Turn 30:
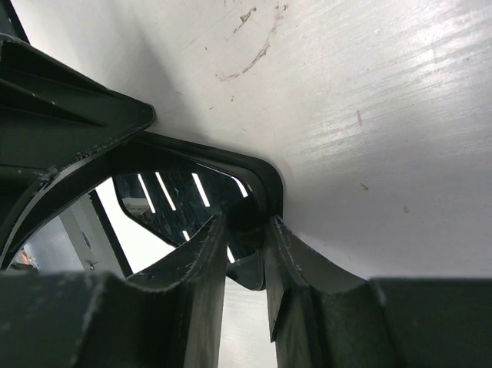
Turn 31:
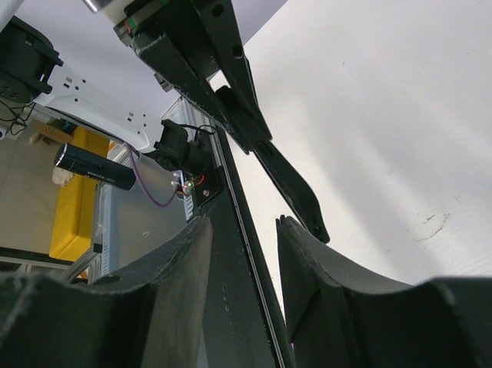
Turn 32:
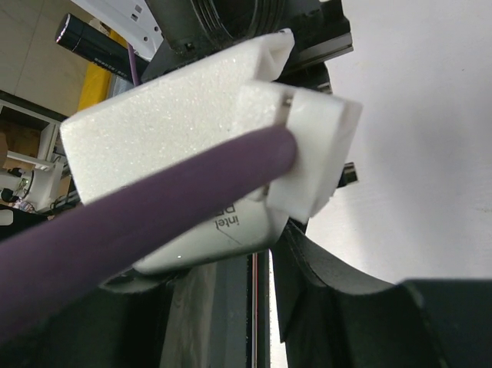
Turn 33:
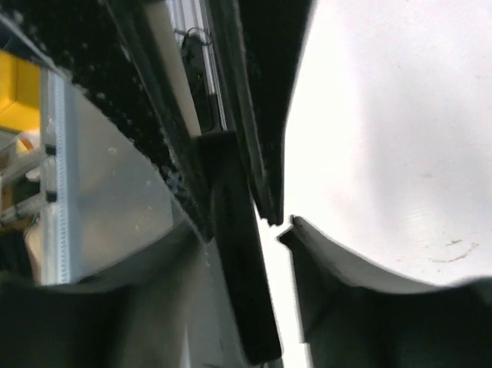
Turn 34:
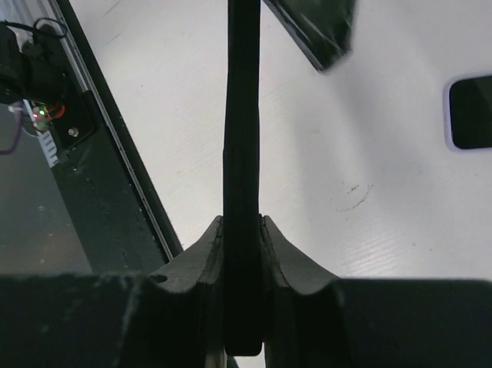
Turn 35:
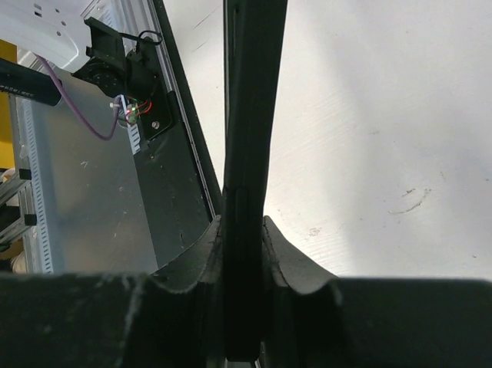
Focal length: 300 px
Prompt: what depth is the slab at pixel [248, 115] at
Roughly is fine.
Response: roughly 83 mm

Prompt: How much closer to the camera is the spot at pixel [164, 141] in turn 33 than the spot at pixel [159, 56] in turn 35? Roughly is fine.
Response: 469 mm

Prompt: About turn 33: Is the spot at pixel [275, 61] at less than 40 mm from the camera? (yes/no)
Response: no

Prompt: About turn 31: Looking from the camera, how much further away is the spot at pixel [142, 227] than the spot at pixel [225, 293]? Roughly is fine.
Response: roughly 265 mm

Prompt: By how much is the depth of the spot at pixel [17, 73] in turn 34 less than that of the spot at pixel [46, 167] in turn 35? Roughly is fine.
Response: 349 mm

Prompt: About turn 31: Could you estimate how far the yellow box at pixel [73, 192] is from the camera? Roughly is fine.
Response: roughly 2518 mm

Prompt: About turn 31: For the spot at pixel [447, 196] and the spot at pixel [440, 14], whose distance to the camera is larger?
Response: the spot at pixel [440, 14]

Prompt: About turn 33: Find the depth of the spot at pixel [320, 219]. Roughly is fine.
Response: roughly 394 mm

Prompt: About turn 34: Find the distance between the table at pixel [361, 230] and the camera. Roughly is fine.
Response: roughly 331 mm

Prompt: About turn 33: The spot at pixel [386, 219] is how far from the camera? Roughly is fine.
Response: roughly 354 mm

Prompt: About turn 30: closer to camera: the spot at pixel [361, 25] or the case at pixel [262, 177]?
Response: the spot at pixel [361, 25]

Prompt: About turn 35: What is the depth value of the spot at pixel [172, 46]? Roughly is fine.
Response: roughly 533 mm

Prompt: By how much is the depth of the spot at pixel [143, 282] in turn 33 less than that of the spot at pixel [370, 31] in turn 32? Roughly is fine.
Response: 294 mm

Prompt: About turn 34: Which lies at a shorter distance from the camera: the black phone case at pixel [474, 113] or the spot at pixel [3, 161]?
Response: the black phone case at pixel [474, 113]

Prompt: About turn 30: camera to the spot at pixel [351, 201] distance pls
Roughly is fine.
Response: roughly 117 mm

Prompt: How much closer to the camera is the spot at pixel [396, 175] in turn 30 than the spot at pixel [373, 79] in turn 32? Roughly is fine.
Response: 244 mm

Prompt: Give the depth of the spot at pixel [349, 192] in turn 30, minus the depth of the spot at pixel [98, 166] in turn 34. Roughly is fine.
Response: -331 mm

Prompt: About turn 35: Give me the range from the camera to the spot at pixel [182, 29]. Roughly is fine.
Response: roughly 522 mm

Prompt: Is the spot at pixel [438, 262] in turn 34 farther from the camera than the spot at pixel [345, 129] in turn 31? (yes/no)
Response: no

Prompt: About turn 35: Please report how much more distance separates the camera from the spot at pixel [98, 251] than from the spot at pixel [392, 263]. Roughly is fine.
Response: roughly 269 mm

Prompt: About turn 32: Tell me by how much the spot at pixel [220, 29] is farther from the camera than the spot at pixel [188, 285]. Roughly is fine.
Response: roughly 33 mm

